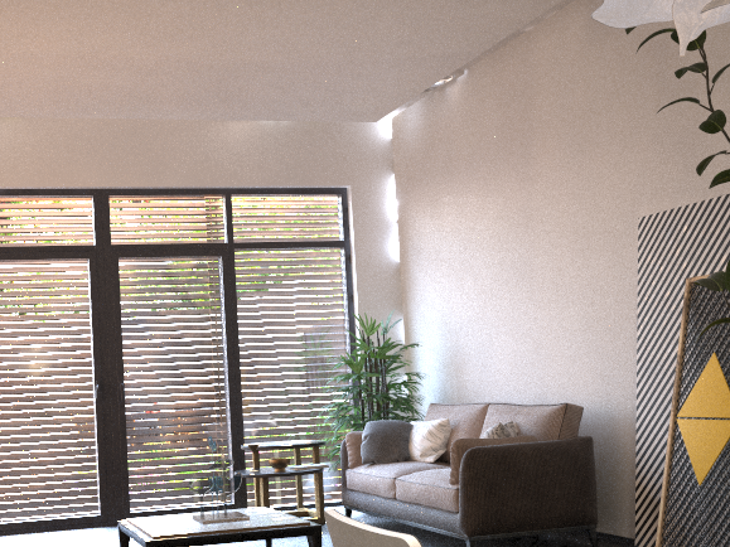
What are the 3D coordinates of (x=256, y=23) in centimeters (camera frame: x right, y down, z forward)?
(-69, -159, 710)

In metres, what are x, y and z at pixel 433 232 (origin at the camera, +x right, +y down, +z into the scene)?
(0.58, -0.35, 9.72)

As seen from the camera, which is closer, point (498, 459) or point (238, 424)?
point (498, 459)

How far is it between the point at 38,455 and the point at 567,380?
14.7 feet

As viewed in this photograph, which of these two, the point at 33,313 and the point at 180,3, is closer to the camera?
the point at 180,3

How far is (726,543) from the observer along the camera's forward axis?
5683 millimetres

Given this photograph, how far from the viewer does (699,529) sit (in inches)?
243

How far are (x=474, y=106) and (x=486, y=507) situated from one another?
3.50m

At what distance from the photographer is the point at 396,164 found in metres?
10.4

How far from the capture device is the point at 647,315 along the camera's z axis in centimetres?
677

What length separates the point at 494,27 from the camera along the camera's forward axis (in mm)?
7588

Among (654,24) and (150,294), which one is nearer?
(654,24)

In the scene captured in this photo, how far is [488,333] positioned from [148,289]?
3027 millimetres

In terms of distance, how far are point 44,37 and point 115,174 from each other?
260 centimetres

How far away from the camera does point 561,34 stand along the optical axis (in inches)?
305

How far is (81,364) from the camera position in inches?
372

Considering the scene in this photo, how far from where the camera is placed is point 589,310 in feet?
24.5

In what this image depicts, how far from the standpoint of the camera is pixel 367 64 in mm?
8244

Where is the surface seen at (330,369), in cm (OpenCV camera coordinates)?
(-32, 89, 1025)

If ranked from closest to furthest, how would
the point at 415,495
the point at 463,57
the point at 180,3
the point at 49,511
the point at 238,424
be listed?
the point at 180,3
the point at 415,495
the point at 463,57
the point at 49,511
the point at 238,424

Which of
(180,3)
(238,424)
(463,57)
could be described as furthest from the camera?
(238,424)

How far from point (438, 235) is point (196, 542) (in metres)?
4.16

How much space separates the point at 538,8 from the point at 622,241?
5.16 ft
